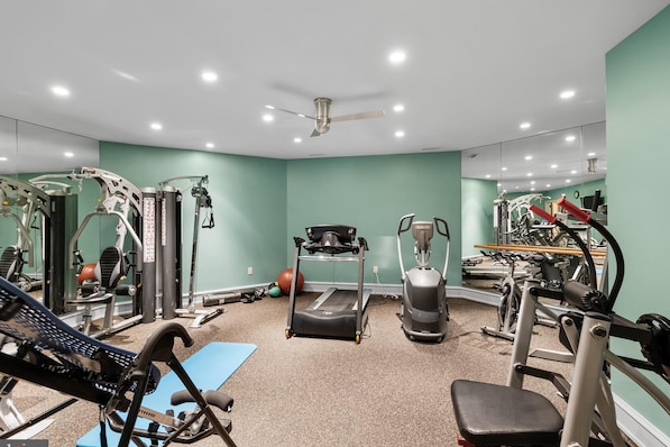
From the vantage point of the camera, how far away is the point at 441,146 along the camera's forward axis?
17.3 feet

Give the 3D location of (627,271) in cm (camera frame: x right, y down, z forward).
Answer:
(200, 33, 209)

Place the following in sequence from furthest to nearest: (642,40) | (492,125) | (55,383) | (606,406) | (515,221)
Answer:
(515,221), (492,125), (642,40), (606,406), (55,383)

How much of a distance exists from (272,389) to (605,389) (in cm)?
215

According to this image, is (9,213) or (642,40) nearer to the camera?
(642,40)

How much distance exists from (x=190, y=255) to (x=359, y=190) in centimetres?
331

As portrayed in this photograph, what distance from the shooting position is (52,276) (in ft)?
12.0

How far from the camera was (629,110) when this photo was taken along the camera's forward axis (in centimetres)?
210

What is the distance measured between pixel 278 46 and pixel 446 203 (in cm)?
428

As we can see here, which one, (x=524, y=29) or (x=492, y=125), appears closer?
(x=524, y=29)

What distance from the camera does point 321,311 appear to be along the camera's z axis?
364 centimetres

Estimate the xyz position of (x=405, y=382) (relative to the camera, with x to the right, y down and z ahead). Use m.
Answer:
(0.60, 1.37, 2.59)

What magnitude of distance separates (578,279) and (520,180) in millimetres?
2086

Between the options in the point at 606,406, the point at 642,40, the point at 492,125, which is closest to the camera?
the point at 606,406

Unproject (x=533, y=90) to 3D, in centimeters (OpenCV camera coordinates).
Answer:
(200, -134, 309)

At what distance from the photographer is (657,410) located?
1.83 metres

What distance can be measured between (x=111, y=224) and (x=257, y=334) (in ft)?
9.65

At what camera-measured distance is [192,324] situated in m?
3.96

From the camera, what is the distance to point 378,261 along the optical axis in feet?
19.2

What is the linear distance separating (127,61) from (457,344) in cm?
417

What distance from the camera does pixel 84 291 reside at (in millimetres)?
4069

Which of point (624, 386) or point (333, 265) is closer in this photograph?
point (624, 386)

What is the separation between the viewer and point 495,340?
3488 mm
